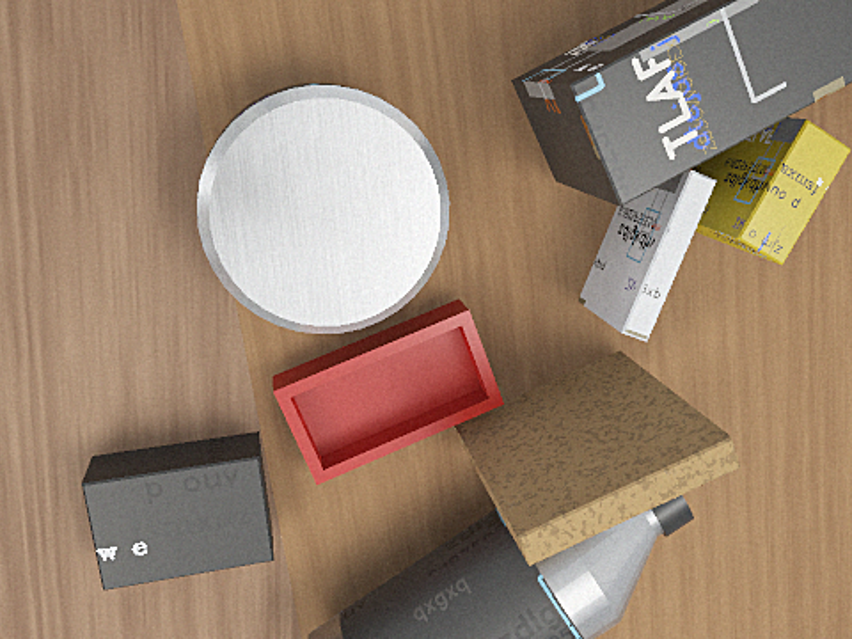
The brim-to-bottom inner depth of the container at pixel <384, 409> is 1.3 cm.
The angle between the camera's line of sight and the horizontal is 71°.
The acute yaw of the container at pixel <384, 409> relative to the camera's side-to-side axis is 21°.
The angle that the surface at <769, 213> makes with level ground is 0°.
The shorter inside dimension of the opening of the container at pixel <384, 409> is 3.2 cm.
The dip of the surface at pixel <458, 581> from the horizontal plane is 63°.
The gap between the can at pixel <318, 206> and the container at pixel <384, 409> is 1.3 cm.
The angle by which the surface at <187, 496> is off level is 0°.
